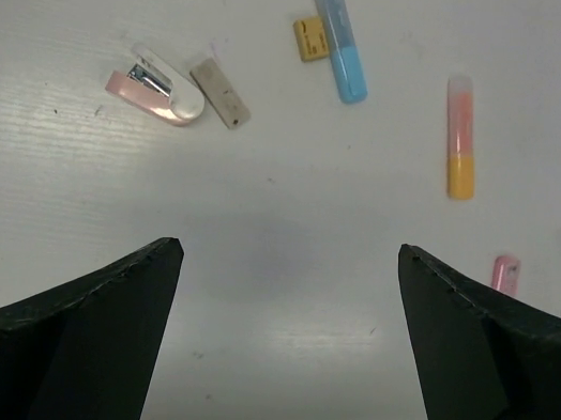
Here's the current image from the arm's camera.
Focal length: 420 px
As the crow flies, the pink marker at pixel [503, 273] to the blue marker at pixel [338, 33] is 11.8 inches.
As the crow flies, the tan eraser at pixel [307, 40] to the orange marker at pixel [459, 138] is 6.7 inches.
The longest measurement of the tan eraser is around 1.3 inches.
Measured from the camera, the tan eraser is 13.5 inches away.
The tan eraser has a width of 0.9 inches.
